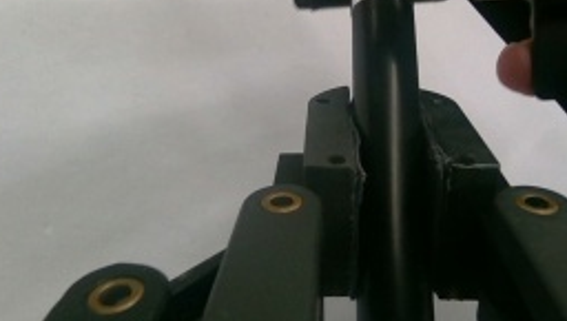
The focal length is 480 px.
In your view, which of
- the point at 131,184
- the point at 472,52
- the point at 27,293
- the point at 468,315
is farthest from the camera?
the point at 472,52

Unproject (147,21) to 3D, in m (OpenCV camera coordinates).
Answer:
(-0.051, -0.053, 0.184)

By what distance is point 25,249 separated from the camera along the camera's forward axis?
0.395 feet

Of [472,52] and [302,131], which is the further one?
[472,52]

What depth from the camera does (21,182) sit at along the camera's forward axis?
0.419 ft

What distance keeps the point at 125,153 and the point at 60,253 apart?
0.115 ft

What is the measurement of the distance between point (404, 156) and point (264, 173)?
0.335 ft

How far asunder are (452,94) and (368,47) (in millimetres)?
246

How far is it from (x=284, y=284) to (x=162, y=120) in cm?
11.7

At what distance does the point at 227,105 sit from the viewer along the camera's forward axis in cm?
18.4

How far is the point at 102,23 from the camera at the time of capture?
0.171m

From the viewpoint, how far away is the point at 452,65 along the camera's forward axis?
33.0 centimetres

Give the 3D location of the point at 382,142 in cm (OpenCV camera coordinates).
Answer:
(1.7, -0.3, 7.9)

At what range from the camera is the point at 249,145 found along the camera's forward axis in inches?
7.08

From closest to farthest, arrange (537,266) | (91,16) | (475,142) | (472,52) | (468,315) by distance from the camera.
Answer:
1. (537,266)
2. (475,142)
3. (91,16)
4. (468,315)
5. (472,52)

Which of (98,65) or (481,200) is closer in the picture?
(481,200)

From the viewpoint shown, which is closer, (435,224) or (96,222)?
(435,224)

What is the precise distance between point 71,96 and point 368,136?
10.4 cm

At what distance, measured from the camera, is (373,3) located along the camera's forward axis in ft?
0.265

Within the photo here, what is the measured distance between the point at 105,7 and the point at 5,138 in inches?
2.60

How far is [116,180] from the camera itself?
0.143 metres

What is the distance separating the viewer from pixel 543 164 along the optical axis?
331mm

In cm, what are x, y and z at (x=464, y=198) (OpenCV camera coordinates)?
(2.7, 0.6, 7.1)
